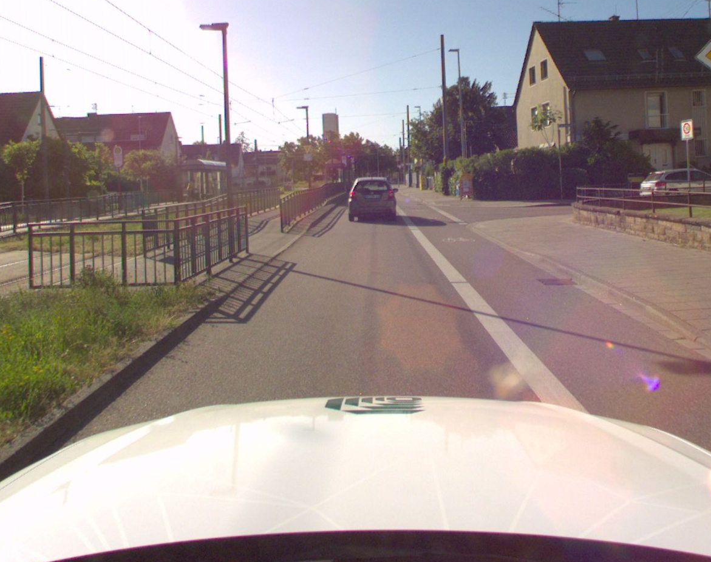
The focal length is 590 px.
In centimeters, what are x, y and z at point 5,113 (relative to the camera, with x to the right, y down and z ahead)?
(-2913, -1389, 4806)

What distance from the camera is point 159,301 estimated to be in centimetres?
700

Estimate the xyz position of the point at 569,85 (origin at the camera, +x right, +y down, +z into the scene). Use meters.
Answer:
(11.74, -10.45, 30.48)

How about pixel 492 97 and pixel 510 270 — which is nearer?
pixel 510 270

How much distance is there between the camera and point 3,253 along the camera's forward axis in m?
14.5

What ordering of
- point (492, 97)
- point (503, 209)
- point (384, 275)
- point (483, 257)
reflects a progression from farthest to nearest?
1. point (492, 97)
2. point (503, 209)
3. point (483, 257)
4. point (384, 275)

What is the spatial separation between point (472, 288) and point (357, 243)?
5.97 meters

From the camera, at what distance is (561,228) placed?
48.3 ft

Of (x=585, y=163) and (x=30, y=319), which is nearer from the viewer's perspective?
(x=30, y=319)

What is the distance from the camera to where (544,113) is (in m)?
34.8

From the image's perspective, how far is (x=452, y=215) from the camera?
873 inches

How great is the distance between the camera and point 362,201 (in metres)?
19.5

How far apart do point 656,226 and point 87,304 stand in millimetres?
10203

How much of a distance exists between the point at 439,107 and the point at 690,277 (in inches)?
1691

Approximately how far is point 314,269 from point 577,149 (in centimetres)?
2453

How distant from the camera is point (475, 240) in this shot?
1375 centimetres

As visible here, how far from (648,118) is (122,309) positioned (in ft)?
107

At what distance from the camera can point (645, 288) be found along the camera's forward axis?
23.6 ft

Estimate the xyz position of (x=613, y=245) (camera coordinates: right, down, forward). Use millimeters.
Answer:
(4858, -690, 10990)

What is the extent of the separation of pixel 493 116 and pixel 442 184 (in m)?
13.1

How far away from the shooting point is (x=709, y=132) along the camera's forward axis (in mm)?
31405

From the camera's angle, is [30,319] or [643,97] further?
[643,97]

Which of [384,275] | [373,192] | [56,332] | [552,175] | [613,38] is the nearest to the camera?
[56,332]
